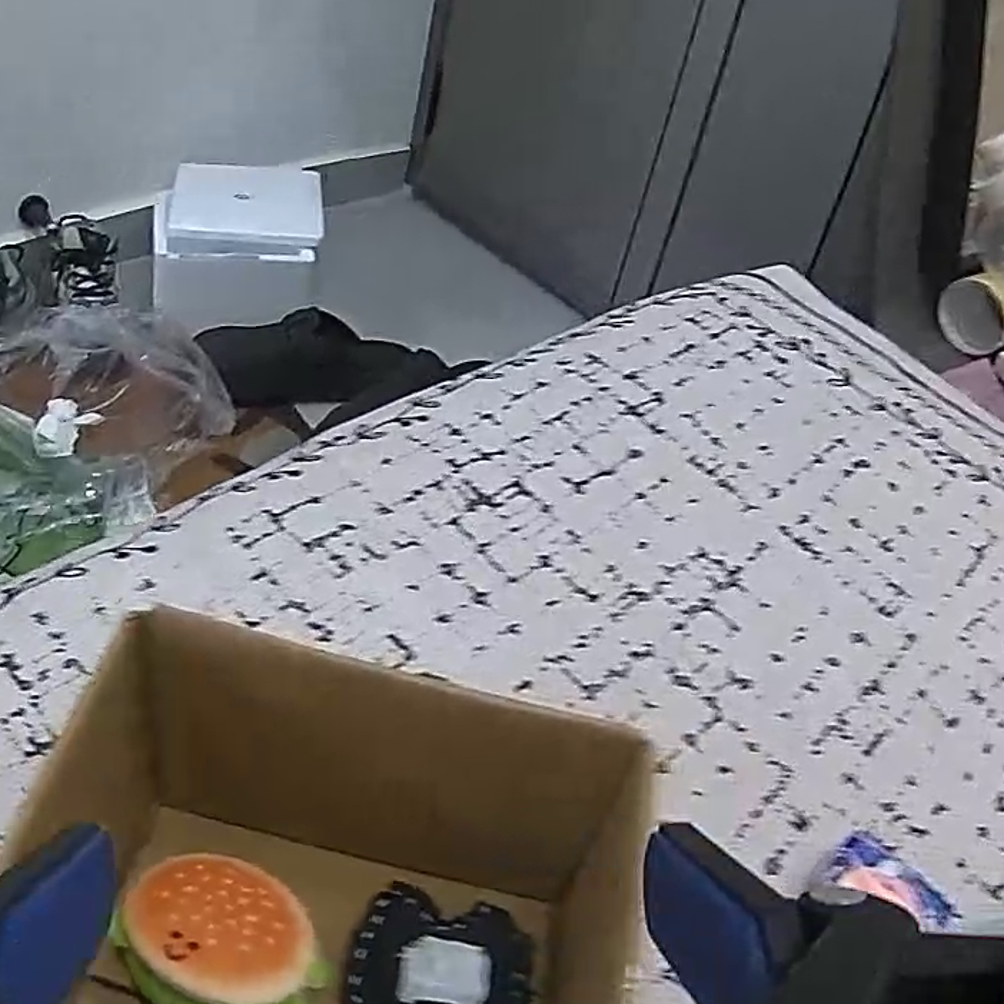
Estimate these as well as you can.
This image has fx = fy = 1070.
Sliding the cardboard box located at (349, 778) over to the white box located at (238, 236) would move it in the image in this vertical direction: up.
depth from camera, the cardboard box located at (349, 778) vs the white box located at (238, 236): closer
